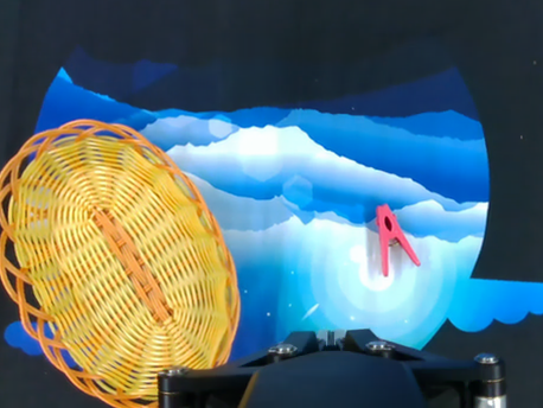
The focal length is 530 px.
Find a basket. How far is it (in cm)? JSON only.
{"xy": [119, 281], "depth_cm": 40.9}
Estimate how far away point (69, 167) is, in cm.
40.3
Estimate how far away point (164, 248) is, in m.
0.410
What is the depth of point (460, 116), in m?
0.437
